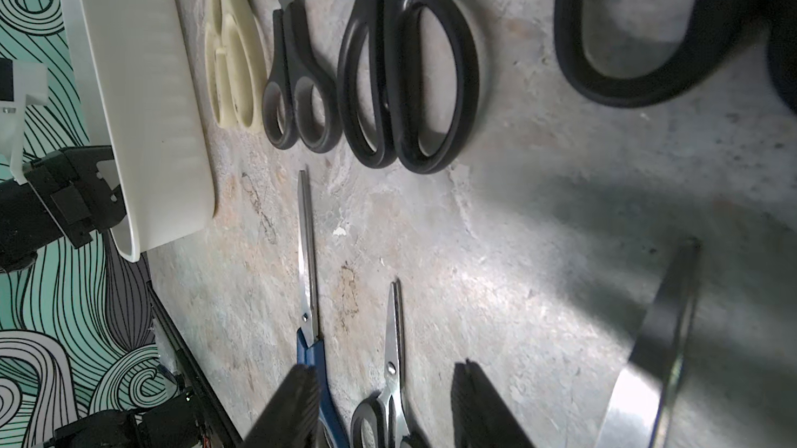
- in-plane offset from the gripper's centerline to the blue-handled scissors @ (334, 445): 0.026 meters left, then 0.139 meters down.
- the blue-handled scissors @ (334, 445) along-axis offset from fingertips: 0.062 meters.
